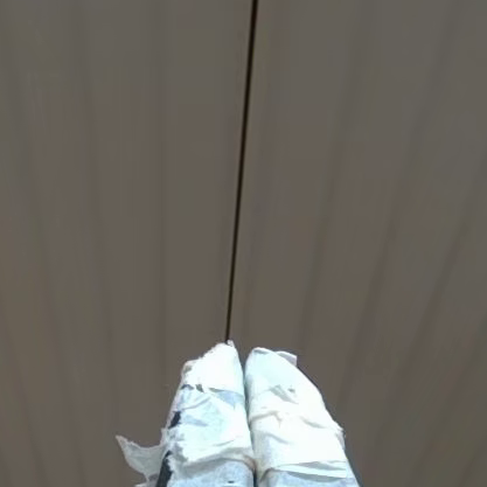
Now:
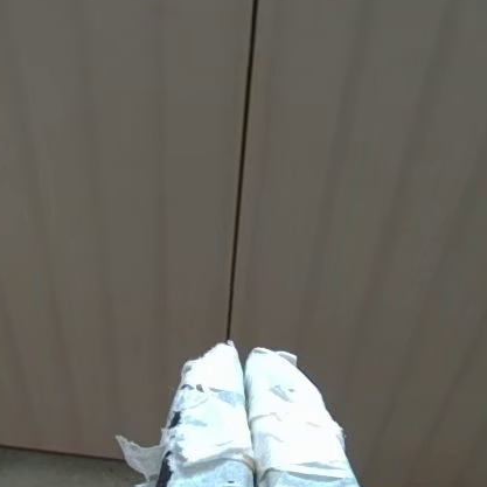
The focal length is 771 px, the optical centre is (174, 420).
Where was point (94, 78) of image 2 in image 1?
[119, 374]
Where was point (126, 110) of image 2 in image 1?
[141, 390]
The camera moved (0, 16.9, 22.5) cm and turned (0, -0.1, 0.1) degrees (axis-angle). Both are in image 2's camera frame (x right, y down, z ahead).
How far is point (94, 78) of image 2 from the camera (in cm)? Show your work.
Match in image 1: (119, 374)
Lens distortion: small
Corrected for the turn = (119, 374) rotated by (0, 0.1, -0.1) degrees = (120, 374)
Shift in y = 374 - 78 = 296 px
Pixels from centre = 374 - 420 = -46 px
Depth = (focal length * move down - pixels from centre * move ahead) / shift = (771 * 16.9 - (-46) * 22.5) / 296 = (13029.9 - (-1035)) / 296 = 14064.9 / 296 = 47.5 cm
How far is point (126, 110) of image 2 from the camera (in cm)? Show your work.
Match in image 1: (141, 390)
Lens distortion: small
Corrected for the turn = (141, 390) rotated by (0, 0.1, -0.1) degrees = (142, 390)
Shift in y = 390 - 110 = 280 px
Pixels from centre = 390 - 420 = -30 px
Depth = (focal length * move down - pixels from centre * move ahead) / shift = (771 * 16.9 - (-30) * 22.5) / 280 = (13029.9 - (-675)) / 280 = 13704.9 / 280 = 48.9 cm
